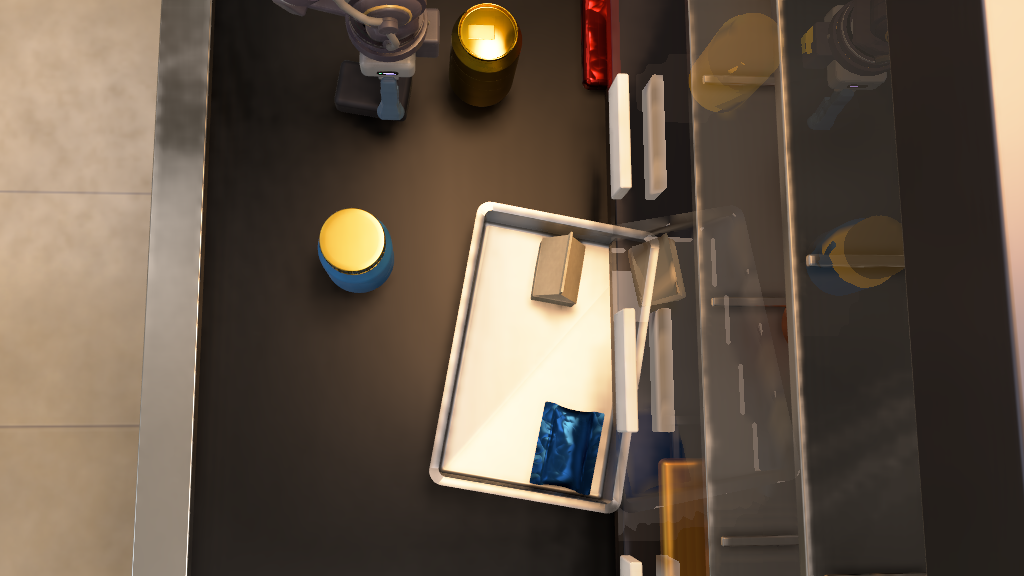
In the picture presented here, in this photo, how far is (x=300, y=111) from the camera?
93.0cm

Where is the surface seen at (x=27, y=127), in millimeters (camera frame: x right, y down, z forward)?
(-945, -313, 1795)

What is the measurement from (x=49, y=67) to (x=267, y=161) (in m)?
1.161

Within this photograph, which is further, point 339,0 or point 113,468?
point 113,468

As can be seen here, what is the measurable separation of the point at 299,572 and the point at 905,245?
69.0 centimetres

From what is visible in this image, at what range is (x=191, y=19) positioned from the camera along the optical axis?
91.8 cm

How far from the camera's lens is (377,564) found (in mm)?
872

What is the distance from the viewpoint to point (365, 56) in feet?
2.601

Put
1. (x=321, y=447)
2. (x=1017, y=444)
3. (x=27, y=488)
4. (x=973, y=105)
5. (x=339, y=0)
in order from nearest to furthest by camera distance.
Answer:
(x=1017, y=444), (x=973, y=105), (x=339, y=0), (x=321, y=447), (x=27, y=488)

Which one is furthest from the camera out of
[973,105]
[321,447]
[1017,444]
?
[321,447]

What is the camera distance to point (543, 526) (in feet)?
2.926

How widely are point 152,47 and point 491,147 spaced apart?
46.73 inches

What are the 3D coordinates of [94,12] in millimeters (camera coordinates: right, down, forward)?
(-835, -551, 1841)

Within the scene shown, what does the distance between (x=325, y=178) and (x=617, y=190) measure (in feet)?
1.031

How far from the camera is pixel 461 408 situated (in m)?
0.897

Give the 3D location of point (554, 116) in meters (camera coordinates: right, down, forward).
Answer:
(0.044, -0.178, 0.955)

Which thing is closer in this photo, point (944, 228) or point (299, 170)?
point (944, 228)

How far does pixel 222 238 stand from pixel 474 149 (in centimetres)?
26.6

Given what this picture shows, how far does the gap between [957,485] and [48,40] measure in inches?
76.32

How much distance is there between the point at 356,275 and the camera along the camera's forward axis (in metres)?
0.835

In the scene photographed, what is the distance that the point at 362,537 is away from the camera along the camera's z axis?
0.875m

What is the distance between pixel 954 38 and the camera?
1.007 feet

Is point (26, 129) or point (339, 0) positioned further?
point (26, 129)
